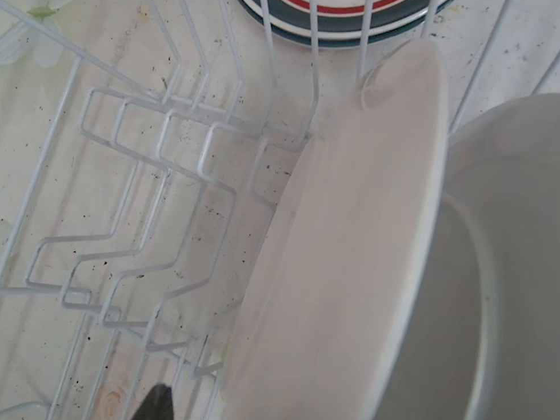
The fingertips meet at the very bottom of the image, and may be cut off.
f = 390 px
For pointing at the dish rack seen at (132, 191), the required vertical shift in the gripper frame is down.
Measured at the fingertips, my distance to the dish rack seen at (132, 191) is 21.7 centimeters.
